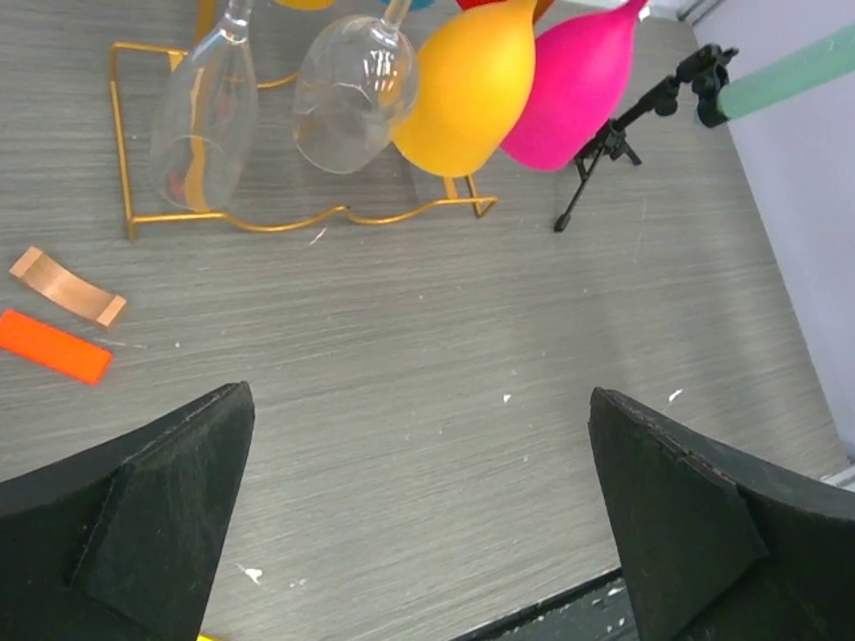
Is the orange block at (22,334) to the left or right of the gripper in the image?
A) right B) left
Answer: B) left
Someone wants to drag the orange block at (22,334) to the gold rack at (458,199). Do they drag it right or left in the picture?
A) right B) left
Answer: A) right
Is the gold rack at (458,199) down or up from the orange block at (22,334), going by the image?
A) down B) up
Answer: B) up
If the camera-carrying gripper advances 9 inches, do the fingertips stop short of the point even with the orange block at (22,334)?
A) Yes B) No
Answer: B) No
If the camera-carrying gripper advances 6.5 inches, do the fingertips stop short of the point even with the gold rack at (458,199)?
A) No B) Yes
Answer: B) Yes
